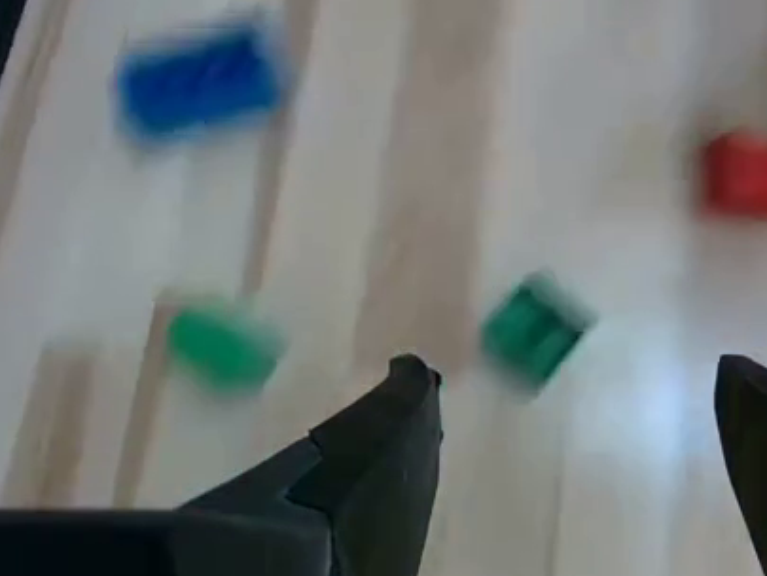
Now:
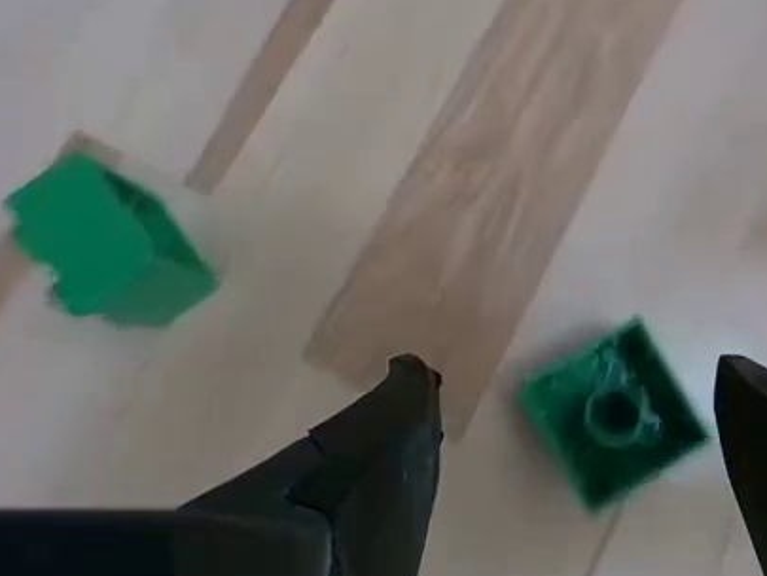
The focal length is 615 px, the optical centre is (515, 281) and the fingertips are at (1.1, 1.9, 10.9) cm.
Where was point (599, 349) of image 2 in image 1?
[521, 295]
